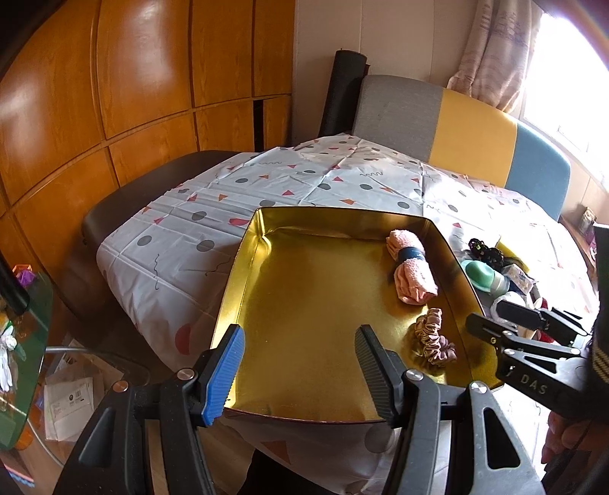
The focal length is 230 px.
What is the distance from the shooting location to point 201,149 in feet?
2.81

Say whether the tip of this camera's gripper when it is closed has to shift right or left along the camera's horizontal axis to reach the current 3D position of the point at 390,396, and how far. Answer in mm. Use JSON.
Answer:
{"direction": "right", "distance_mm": 31}

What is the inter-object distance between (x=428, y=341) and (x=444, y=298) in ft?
0.32

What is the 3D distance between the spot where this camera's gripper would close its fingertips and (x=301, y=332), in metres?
0.12

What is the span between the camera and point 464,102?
2.046ft

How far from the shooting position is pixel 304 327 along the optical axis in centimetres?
25.1

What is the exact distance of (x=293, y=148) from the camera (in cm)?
81.7

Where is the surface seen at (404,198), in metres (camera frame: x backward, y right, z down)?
(-0.481, 0.240, -0.154)

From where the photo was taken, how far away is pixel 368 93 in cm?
83.2

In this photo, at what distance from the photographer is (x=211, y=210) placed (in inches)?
16.91

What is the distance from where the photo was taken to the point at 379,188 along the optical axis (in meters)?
0.51

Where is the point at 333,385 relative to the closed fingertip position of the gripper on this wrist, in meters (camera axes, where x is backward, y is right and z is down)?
(-0.073, 0.034, 0.081)

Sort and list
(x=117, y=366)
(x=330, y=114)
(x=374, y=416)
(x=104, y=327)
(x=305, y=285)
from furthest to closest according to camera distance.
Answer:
1. (x=330, y=114)
2. (x=104, y=327)
3. (x=117, y=366)
4. (x=305, y=285)
5. (x=374, y=416)

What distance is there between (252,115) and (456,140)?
99.0 cm

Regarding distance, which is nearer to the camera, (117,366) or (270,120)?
(117,366)

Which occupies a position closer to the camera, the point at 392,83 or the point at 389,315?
the point at 389,315

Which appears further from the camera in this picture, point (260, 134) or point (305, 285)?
point (260, 134)

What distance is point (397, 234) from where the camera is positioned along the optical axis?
12.49 inches

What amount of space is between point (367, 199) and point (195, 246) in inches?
13.66

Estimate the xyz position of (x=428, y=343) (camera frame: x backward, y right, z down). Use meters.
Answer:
(-0.205, 0.133, 0.080)

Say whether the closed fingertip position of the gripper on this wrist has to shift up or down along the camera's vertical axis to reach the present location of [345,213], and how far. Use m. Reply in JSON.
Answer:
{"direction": "up", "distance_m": 0.113}

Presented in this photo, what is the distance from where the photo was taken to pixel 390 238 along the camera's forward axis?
32.5 cm

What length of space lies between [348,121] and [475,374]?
1173mm

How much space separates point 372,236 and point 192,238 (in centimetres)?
29.6

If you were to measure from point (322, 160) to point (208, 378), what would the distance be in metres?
0.67

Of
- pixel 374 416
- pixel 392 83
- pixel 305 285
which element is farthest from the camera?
pixel 392 83

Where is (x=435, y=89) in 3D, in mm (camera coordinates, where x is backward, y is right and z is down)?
(-671, 594, -771)
